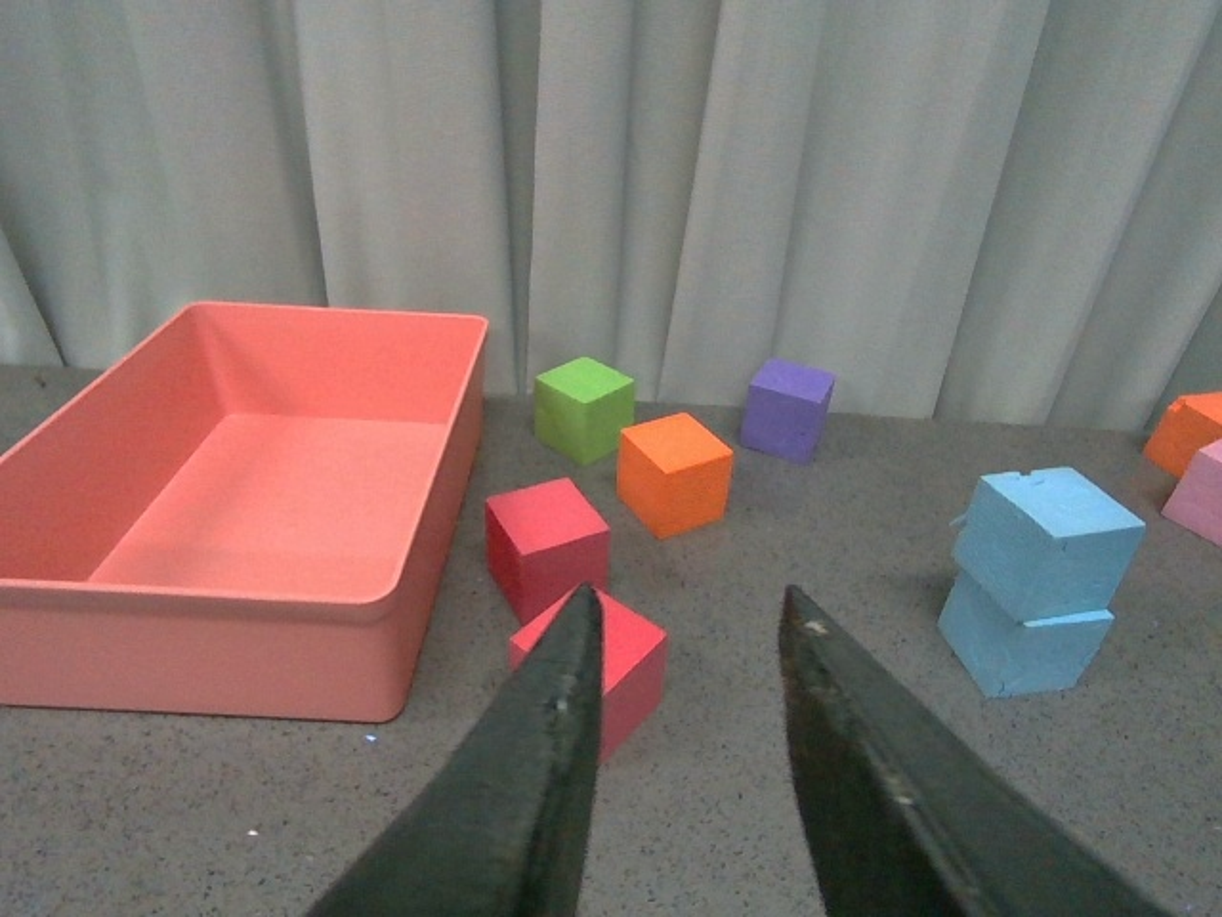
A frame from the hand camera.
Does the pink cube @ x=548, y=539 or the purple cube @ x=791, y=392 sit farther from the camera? The purple cube
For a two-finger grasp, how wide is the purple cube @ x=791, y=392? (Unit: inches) 2.5 in
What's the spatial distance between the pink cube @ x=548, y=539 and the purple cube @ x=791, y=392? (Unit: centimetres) 27.4 cm
